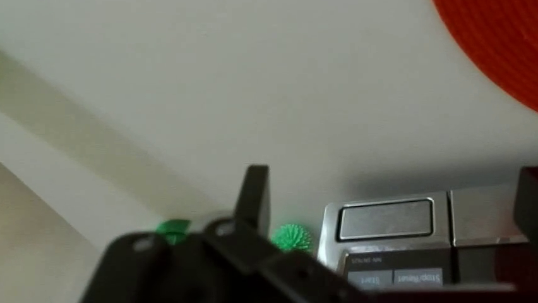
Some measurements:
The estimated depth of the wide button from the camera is 31 cm.
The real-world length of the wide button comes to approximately 6 cm.
